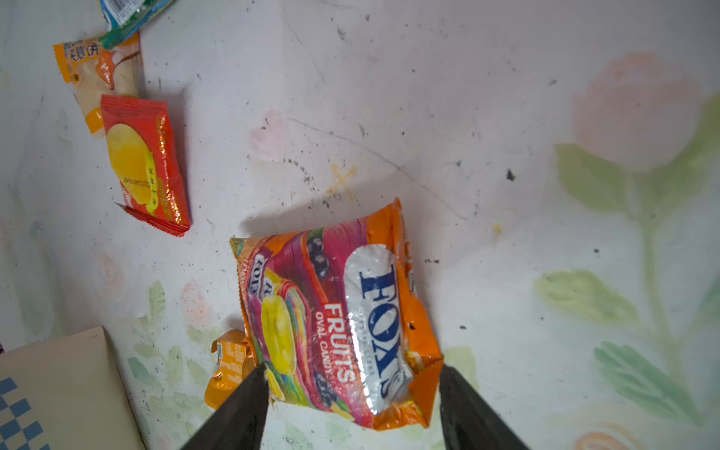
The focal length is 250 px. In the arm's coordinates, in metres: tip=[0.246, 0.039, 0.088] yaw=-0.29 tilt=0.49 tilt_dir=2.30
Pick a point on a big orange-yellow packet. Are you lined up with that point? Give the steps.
Big orange-yellow packet: at (338, 330)
Spot straight below the gripper: (384, 323)
Offset right in the picture ~ -0.023 m
Offset up in the picture ~ -0.006 m
Picture right, in the arm's axes = (cos(yaw), sin(yaw)) = (cos(-0.29), sin(-0.29)) = (0.958, -0.286)
Picture up, in the arm's axes = (-sin(yaw), cos(yaw)) = (0.286, 0.958)
Move = offset right * picture right + offset up * picture up = -0.023 * (0.958, -0.286) + (-0.006) * (0.286, 0.958) = (-0.024, 0.001) m
Goal = tip + move = (0.246, 0.039) + (-0.024, 0.001) = (0.222, 0.040) m
Length of the move = sqrt((-0.024)**2 + 0.001**2) = 0.024 m
Lined up (within 0.02 m)? 0.024 >= 0.02, so no
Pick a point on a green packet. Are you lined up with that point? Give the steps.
Green packet: at (126, 14)
Spot straight below the gripper: (384, 323)
Offset right in the picture ~ -0.196 m
Offset up in the picture ~ 0.176 m
Picture right, in the arm's axes = (cos(yaw), sin(yaw)) = (cos(-0.29), sin(-0.29)) = (0.958, -0.286)
Picture up, in the arm's axes = (-sin(yaw), cos(yaw)) = (0.286, 0.958)
Move = offset right * picture right + offset up * picture up = -0.196 * (0.958, -0.286) + 0.176 * (0.286, 0.958) = (-0.137, 0.225) m
Goal = tip + move = (0.246, 0.039) + (-0.137, 0.225) = (0.109, 0.264) m
Length of the move = sqrt((-0.137)**2 + 0.225**2) = 0.263 m
Lined up (within 0.02 m)? 0.263 >= 0.02, so no
